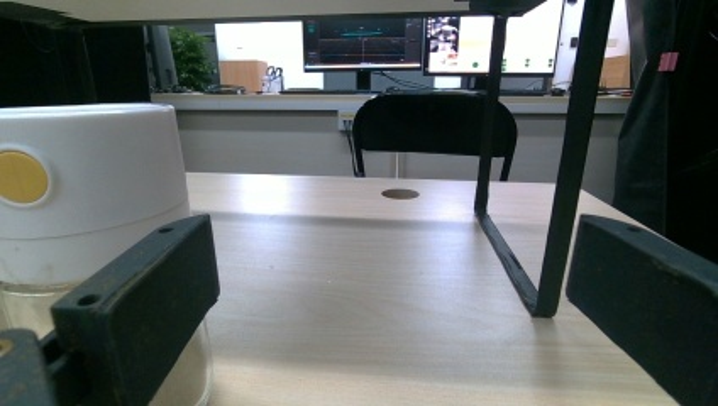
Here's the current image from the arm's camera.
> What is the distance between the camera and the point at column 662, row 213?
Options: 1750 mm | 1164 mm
1164 mm
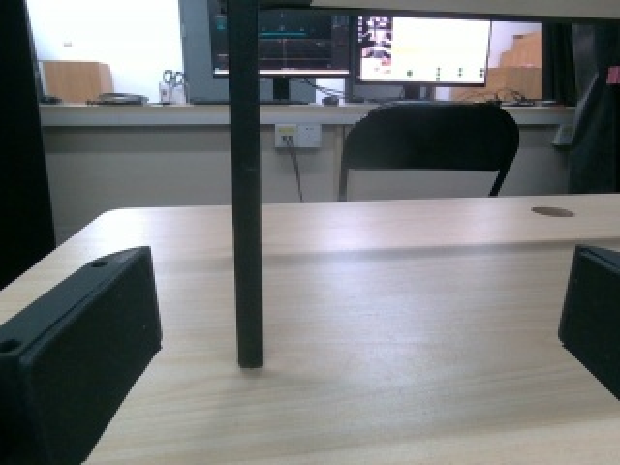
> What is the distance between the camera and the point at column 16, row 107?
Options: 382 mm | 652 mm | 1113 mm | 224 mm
1113 mm
